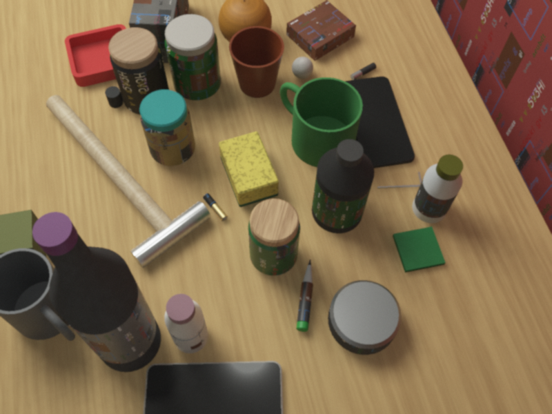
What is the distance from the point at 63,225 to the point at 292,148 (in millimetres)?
452

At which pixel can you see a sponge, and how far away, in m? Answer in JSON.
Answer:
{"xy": [248, 169], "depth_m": 0.806}

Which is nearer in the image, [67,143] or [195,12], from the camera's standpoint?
[67,143]

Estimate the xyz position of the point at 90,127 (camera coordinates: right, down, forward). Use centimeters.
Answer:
(-27.0, -11.5, 88.2)

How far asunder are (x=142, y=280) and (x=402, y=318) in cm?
33.0

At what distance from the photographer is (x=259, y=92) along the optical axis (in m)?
0.899

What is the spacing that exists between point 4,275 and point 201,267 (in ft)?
0.762

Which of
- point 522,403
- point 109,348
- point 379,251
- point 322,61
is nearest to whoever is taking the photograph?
point 109,348

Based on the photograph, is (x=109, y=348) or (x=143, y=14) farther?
(x=143, y=14)

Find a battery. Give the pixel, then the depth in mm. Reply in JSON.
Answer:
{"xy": [215, 207], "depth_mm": 810}

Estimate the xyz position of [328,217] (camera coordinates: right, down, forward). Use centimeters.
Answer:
(6.6, 1.3, 77.4)

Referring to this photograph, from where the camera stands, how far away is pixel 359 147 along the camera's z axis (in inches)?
27.40

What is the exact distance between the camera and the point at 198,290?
765 millimetres

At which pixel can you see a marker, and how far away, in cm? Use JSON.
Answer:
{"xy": [305, 301], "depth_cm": 74.4}

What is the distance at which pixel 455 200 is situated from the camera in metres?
0.832

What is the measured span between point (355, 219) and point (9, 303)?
0.437m

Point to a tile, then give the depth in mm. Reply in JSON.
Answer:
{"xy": [418, 249], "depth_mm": 788}

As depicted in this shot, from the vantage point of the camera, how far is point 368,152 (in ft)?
2.815

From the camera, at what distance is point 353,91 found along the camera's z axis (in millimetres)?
814

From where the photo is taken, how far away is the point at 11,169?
84.7 centimetres

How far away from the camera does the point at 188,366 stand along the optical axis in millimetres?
711
